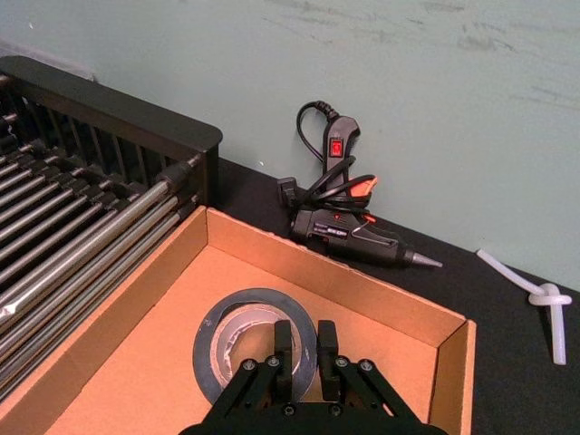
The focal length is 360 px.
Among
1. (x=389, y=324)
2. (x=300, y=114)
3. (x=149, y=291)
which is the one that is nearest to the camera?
(x=149, y=291)

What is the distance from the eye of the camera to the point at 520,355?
0.25m

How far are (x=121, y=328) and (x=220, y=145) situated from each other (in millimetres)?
216

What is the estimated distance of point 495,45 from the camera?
0.22m

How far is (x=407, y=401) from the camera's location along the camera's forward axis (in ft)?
0.73

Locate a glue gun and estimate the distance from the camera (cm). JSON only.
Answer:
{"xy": [349, 231], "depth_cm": 28.5}

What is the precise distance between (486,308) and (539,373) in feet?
0.18

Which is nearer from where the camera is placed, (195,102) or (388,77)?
(388,77)

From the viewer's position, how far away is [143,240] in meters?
0.23

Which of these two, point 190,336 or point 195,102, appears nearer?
point 190,336

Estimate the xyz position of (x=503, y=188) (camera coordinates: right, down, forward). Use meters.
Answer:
(0.162, -0.027, 0.272)

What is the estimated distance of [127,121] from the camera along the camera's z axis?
0.25 m

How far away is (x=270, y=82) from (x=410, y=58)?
0.12 meters

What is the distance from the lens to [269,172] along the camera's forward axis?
367 mm

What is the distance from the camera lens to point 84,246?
18.2cm

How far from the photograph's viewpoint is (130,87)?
1.244ft

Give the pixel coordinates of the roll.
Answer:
[237, 323]

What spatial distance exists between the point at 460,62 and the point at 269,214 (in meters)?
0.19

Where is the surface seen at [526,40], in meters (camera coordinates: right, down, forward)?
(0.140, -0.109, 0.212)
